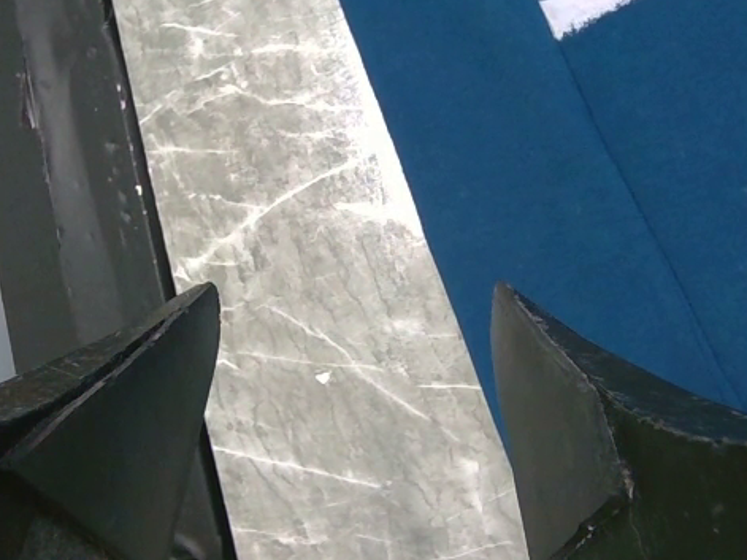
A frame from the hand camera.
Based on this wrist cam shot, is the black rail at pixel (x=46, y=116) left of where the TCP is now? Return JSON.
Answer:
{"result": true}
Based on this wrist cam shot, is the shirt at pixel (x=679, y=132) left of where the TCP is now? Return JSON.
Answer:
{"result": false}
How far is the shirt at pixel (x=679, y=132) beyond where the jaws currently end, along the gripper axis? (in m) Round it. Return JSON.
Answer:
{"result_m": 0.11}
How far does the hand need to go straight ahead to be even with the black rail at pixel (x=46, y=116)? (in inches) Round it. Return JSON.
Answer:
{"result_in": 8}
